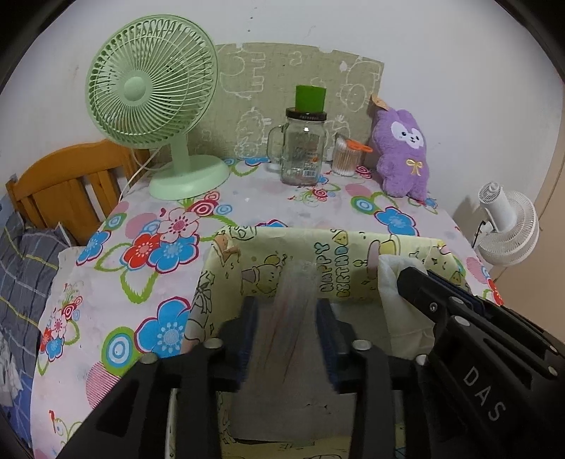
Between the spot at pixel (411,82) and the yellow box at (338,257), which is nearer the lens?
When the yellow box at (338,257) and the spot at pixel (411,82) are compared by distance to the camera, the closer is the yellow box at (338,257).
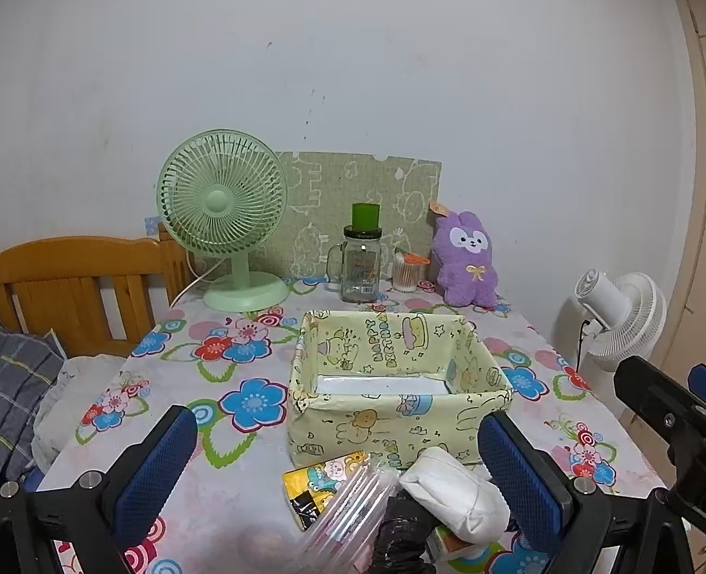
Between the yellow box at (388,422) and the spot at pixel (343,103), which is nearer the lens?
When the spot at pixel (343,103) and the yellow box at (388,422) are compared by distance to the camera, the closer is the yellow box at (388,422).
